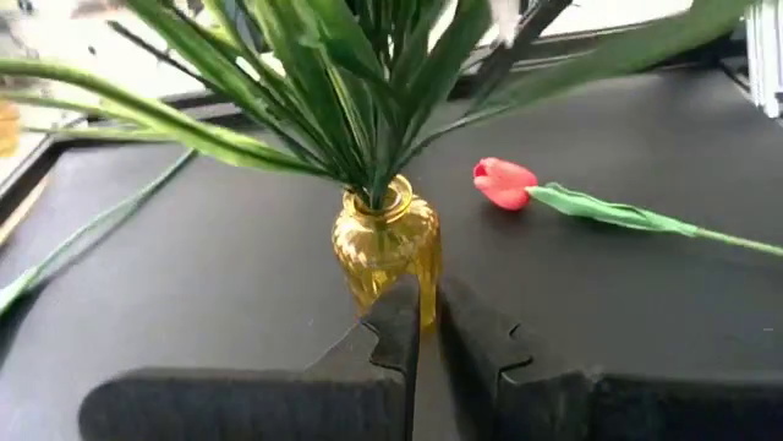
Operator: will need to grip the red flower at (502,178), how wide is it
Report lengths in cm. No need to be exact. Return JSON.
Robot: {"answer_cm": 4}
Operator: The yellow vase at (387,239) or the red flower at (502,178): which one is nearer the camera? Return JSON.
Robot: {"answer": "yellow vase"}
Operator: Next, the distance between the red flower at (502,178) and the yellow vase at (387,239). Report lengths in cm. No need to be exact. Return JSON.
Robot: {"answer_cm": 13}
